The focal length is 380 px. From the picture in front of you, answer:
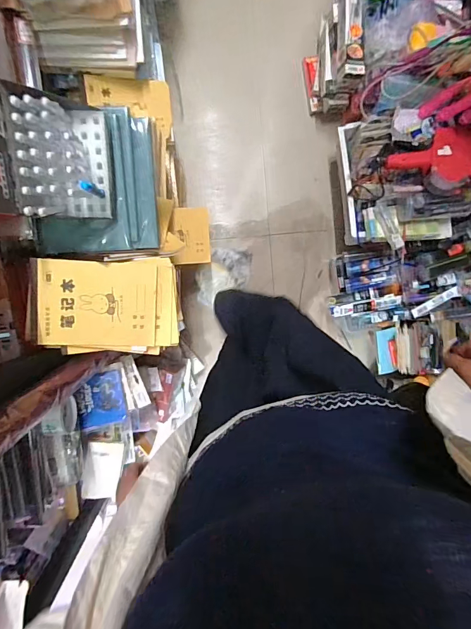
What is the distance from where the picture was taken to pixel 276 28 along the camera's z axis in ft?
3.646

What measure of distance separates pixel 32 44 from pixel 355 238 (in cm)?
77.2

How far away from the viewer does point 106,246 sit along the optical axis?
2.128ft

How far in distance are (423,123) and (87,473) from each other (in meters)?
1.038

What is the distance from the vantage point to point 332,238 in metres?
1.140

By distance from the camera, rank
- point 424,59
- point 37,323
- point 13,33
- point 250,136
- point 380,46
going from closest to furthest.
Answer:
point 37,323, point 13,33, point 424,59, point 380,46, point 250,136

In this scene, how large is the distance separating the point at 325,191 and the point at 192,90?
472mm

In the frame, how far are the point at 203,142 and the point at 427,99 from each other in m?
0.575

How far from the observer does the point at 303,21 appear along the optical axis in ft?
3.659

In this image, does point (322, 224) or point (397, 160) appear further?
point (322, 224)

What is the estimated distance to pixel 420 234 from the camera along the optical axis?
935 mm

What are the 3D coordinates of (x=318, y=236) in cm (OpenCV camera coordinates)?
(24.8, -23.1, 114.3)

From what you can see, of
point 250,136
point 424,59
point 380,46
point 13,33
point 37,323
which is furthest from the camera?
point 250,136

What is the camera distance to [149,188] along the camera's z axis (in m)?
0.655

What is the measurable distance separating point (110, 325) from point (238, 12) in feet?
3.344

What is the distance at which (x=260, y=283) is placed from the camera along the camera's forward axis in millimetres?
1152

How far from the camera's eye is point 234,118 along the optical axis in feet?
3.617

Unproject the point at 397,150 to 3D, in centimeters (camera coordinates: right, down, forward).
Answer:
(35.9, -36.2, 85.0)

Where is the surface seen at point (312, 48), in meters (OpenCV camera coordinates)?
(0.225, -0.779, 1.126)

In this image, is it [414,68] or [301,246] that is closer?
[414,68]

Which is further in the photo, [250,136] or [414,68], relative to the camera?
[250,136]

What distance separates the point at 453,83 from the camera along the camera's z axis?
792mm

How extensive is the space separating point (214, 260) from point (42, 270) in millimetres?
605
